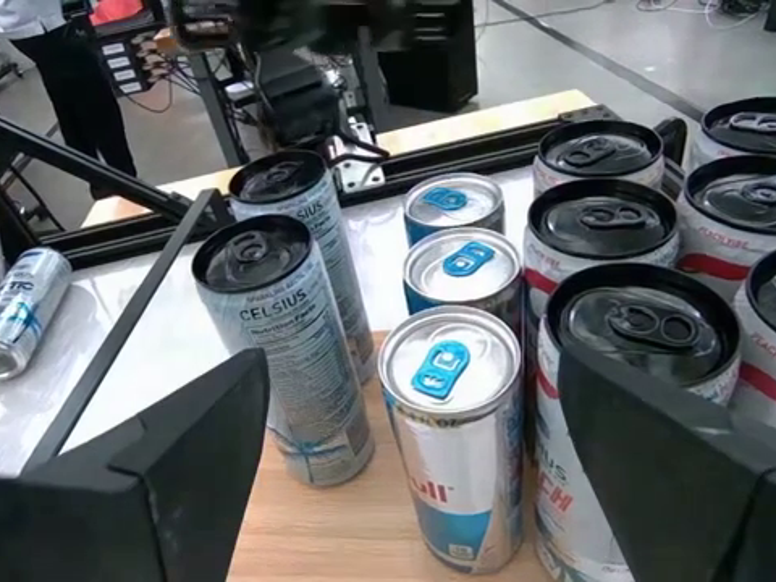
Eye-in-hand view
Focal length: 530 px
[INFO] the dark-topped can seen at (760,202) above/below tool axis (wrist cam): 1.9 cm up.
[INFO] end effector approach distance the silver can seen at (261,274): 11.1 cm.
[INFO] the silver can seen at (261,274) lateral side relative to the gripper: Left.
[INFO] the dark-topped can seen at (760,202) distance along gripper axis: 9.7 cm.
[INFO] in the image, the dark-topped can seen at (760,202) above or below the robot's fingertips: Above.
